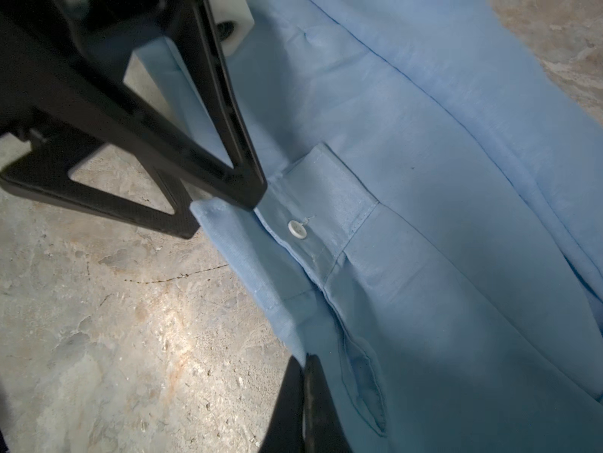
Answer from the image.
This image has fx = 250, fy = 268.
Operator: Check which of the surface at x=196, y=154 and the surface at x=123, y=395 is farther from the camera.
a: the surface at x=123, y=395
b: the surface at x=196, y=154
Robot: a
Operator: What is the depth value of the surface at x=415, y=364?
a: 28.8 centimetres
b: 13.6 centimetres
c: 9.4 centimetres
d: 19.8 centimetres
Robot: b
Operator: I need to know if the surface at x=12, y=285 is closer than 31 centimetres to the camera.
a: Yes
b: No
Robot: a
Operator: delta depth the surface at x=7, y=265 vs the surface at x=572, y=420?
a: 4.5 centimetres
b: 10.5 centimetres
c: 6.9 centimetres
Robot: a
Operator: If you stretched a string from the surface at x=572, y=420 straight to the surface at x=415, y=364, how long would it be?
a: 7.6 centimetres
b: 5.2 centimetres
Robot: a
